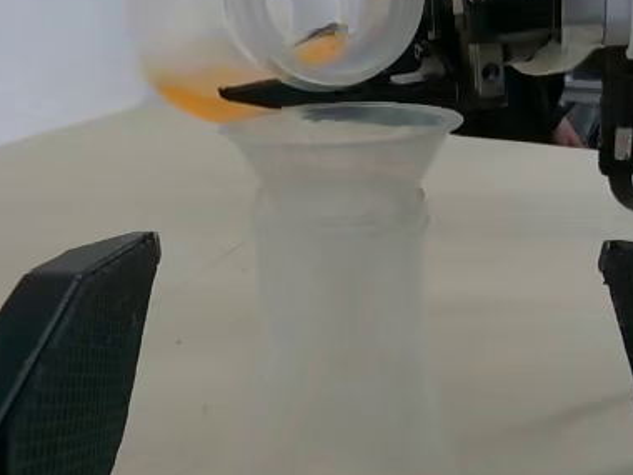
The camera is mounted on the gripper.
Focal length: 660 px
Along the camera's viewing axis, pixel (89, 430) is 7.5 cm out.
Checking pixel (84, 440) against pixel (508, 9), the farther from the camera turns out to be pixel (508, 9).
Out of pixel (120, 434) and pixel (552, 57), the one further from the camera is pixel (552, 57).
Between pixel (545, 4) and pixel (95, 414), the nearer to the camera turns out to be pixel (95, 414).
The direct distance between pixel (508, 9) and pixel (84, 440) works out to 15.4 cm.
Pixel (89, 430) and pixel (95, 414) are 0.2 cm apart.
